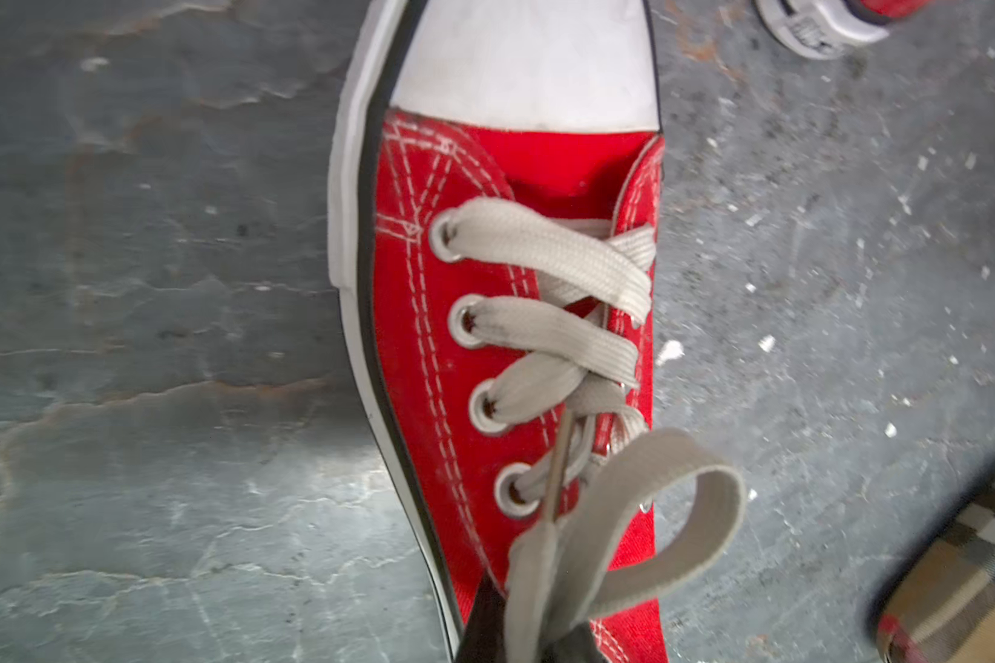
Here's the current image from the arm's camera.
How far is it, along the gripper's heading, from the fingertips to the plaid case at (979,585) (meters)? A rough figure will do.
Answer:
0.09 m
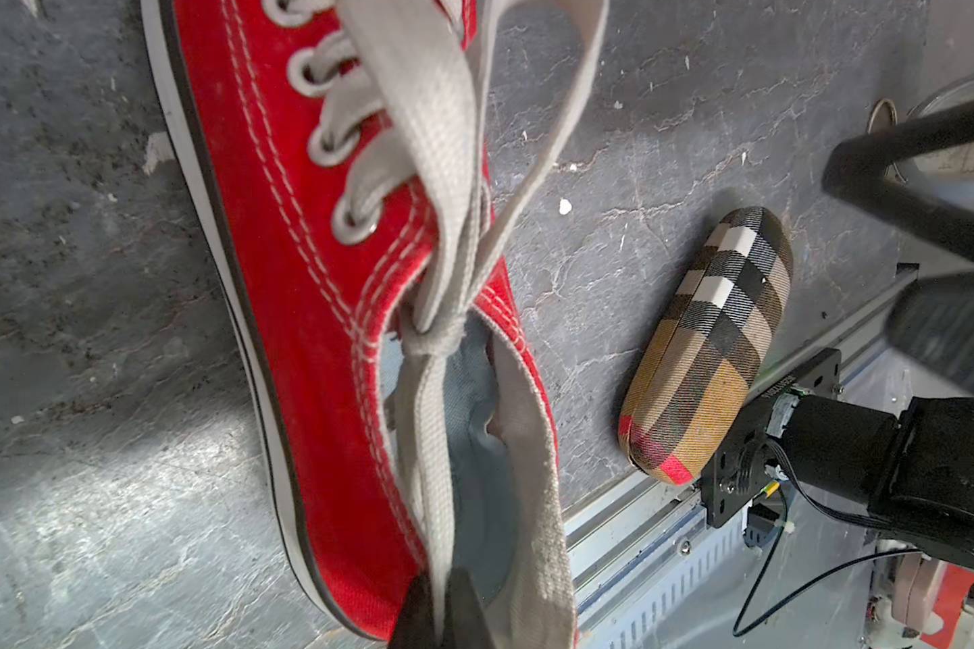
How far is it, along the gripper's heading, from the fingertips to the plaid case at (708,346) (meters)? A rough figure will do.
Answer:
0.15 m
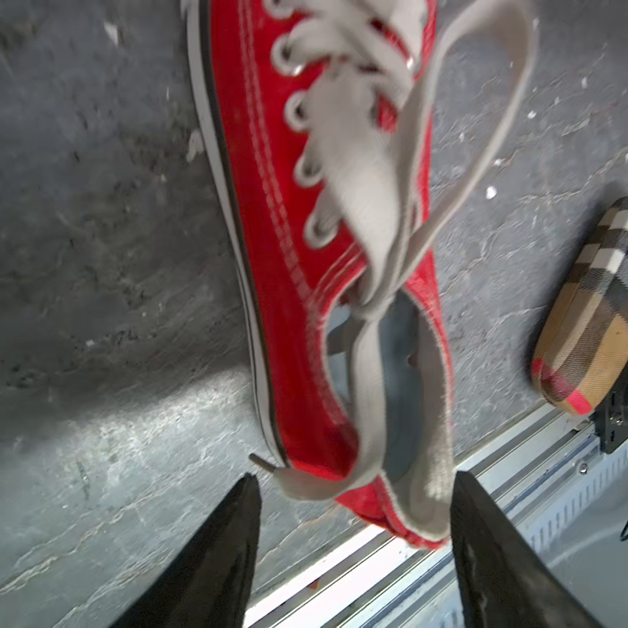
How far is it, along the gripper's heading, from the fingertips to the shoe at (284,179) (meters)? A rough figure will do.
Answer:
0.04 m
